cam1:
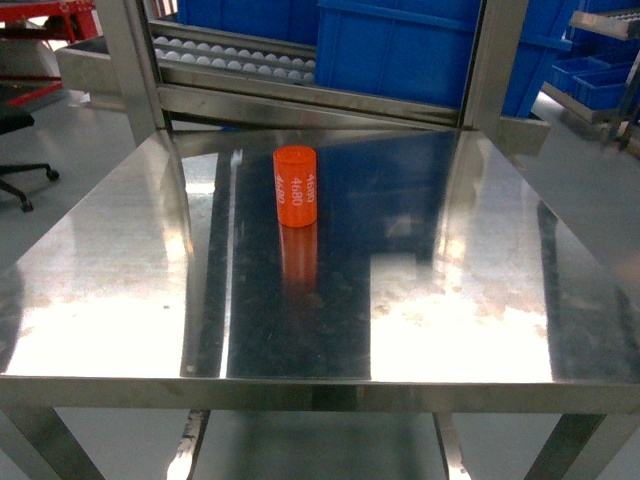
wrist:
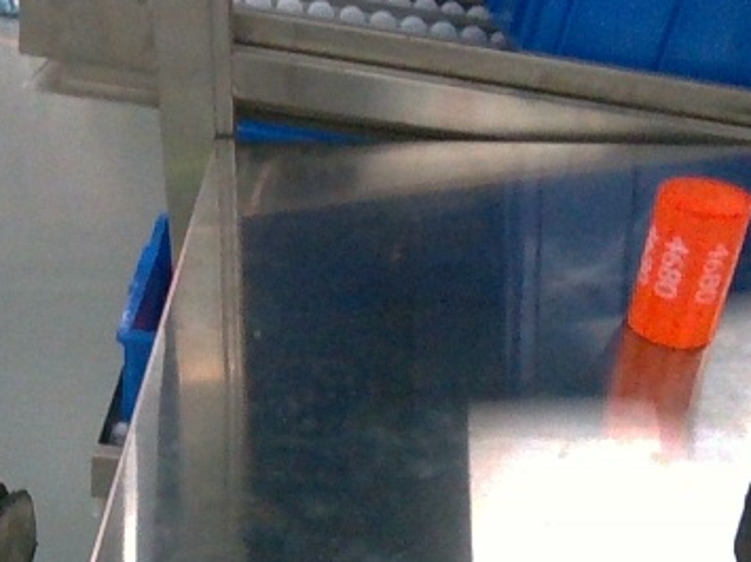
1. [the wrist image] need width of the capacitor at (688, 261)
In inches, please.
1.8 inches
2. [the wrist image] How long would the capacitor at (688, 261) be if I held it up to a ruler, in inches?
3.7 inches
